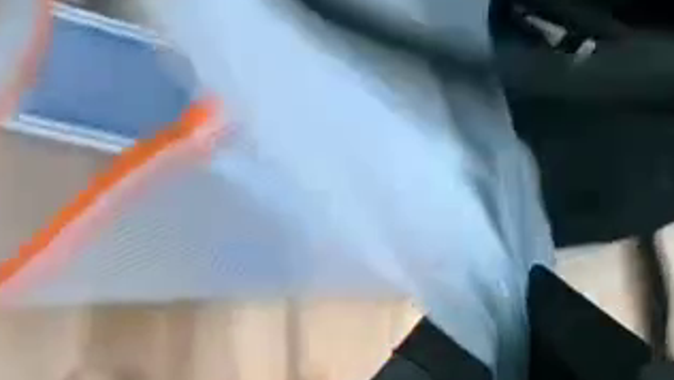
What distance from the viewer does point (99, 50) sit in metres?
0.371

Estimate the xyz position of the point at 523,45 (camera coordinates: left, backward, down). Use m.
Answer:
(-0.114, -0.409, -0.088)

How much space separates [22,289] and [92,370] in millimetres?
50

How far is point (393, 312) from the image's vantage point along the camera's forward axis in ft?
1.344

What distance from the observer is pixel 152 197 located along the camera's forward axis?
36.8 cm

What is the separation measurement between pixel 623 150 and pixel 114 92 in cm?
28.3

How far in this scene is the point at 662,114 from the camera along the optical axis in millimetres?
390

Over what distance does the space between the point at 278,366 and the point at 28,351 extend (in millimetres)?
119

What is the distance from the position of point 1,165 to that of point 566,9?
1.007ft

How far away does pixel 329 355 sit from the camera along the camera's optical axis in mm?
392

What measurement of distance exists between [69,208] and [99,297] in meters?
0.046

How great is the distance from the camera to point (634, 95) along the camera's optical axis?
1.289 ft

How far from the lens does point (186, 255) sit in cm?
37.1

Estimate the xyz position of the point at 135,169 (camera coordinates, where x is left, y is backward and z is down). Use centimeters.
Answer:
(10.0, -36.6, -1.1)

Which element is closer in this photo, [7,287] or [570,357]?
[570,357]

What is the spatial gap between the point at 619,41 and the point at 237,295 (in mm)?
261

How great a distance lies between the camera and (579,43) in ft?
1.310

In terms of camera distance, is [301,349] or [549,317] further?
[301,349]

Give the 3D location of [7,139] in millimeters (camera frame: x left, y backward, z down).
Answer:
(155, -352, -24)

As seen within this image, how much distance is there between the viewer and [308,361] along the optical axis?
38.7 cm

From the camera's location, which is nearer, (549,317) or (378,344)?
(549,317)
